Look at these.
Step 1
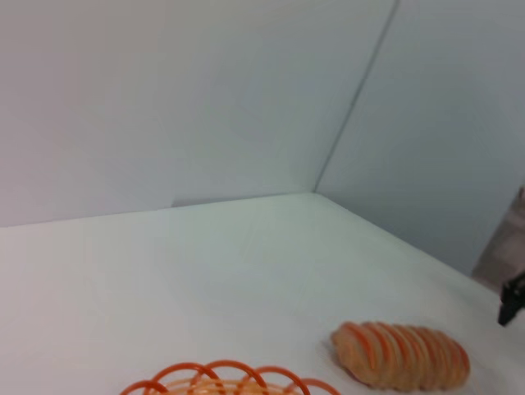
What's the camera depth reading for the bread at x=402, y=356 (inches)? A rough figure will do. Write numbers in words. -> Sixteen inches.
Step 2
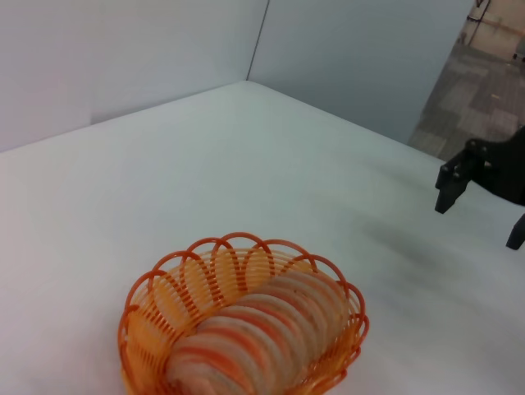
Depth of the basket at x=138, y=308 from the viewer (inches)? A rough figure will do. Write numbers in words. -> Twelve inches.
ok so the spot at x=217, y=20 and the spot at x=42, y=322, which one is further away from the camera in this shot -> The spot at x=217, y=20.
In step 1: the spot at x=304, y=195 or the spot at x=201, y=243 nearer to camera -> The spot at x=201, y=243.
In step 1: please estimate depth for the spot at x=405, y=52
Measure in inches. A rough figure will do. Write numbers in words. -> Thirty-three inches.
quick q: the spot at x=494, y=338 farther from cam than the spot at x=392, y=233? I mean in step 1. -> No.
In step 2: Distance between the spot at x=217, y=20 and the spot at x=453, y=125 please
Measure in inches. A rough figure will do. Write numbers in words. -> One hundred eight inches.
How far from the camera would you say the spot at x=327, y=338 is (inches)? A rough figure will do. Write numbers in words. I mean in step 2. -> Thirteen inches.
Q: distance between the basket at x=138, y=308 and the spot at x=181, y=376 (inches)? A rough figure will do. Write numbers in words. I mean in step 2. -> Two inches.
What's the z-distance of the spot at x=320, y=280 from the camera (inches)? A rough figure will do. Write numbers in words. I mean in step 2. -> Fourteen inches.
